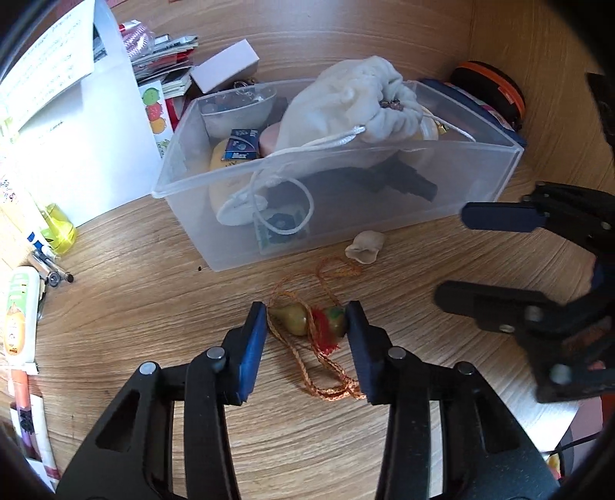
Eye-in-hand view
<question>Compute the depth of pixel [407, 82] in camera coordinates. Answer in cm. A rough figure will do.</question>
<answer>21 cm</answer>
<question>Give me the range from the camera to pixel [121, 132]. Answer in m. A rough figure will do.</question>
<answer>0.15 m</answer>
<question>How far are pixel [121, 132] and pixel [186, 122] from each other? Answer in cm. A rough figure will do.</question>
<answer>9 cm</answer>
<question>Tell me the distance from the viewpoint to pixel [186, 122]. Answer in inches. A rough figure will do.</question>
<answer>5 in</answer>
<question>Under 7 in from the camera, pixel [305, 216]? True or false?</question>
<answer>true</answer>
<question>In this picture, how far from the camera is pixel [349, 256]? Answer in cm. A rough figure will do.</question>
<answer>14 cm</answer>
